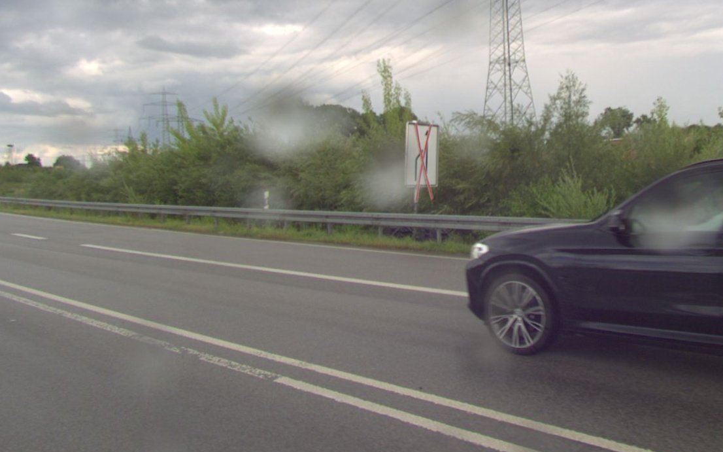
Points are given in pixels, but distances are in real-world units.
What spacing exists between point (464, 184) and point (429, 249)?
3.61 m

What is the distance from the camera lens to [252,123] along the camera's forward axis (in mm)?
29476

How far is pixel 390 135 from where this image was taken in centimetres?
2210

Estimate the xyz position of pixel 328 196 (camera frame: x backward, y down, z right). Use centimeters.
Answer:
(-2338, -102, -112)

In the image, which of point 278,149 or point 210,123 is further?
point 210,123

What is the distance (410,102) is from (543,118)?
19.7 feet

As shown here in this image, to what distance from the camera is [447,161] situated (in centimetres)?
1869

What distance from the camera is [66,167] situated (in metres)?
51.9

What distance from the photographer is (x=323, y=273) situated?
1175 centimetres

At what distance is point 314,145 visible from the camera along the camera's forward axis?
91.5 ft

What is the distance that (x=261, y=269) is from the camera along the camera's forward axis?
12.4 meters

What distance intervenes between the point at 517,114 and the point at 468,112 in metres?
3.27

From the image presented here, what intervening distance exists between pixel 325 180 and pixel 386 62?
5.55 m

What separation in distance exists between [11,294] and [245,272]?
3489mm

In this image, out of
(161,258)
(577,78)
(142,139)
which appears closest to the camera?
(161,258)

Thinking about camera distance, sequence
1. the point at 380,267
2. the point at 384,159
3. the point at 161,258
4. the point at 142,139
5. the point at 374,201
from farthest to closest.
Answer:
1. the point at 142,139
2. the point at 384,159
3. the point at 374,201
4. the point at 161,258
5. the point at 380,267

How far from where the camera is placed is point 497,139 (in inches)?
723

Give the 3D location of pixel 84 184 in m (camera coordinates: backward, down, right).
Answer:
(-41.69, -2.50, -16.60)

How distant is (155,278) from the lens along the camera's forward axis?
1155 centimetres

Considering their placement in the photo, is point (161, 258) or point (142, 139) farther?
point (142, 139)

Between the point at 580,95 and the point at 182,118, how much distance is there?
21718 mm

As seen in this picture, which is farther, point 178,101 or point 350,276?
point 178,101

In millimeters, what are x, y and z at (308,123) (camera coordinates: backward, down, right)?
(-27411, -4131, -2141)
